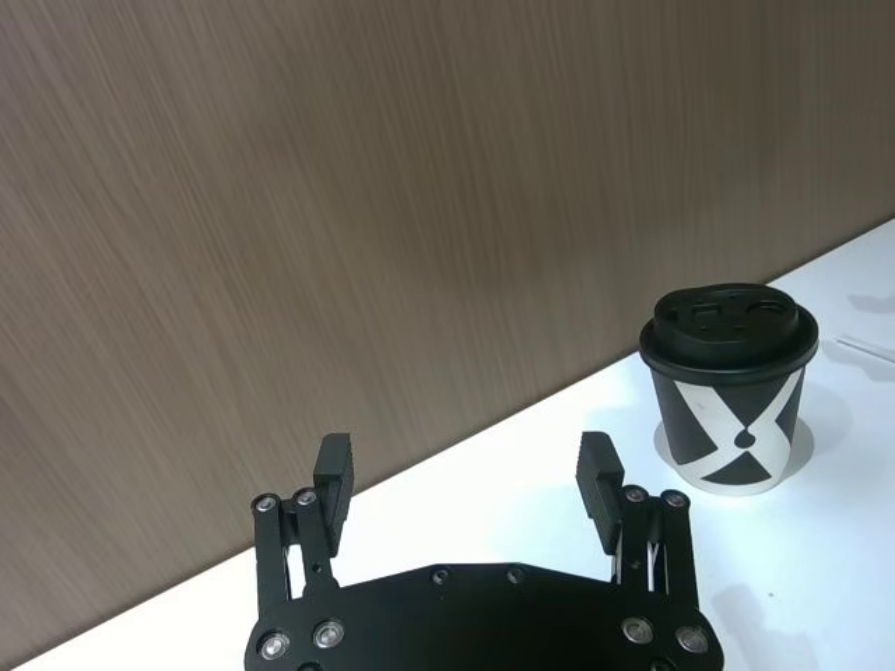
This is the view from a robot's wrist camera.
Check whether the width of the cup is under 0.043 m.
No.
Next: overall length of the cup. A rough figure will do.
~0.12 m.
